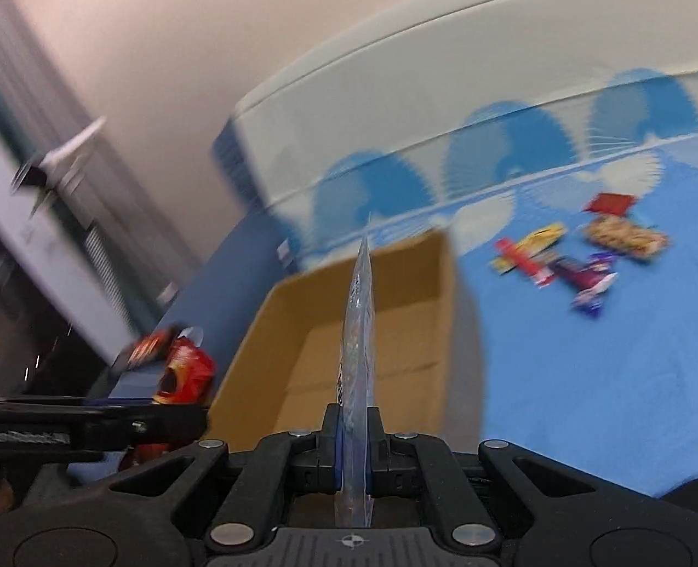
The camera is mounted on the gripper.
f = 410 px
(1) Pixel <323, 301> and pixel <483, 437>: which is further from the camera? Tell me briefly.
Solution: Pixel <323, 301> is farther.
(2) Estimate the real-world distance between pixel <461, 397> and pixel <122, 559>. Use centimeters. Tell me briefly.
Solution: Just about 36.4 centimeters.
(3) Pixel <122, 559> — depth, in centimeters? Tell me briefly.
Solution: Approximately 4.2 centimeters.
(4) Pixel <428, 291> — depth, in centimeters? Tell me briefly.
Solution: About 57.7 centimeters.
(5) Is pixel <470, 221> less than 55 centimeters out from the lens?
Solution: no
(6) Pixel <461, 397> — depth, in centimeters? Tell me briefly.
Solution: Depth: 37.1 centimeters.
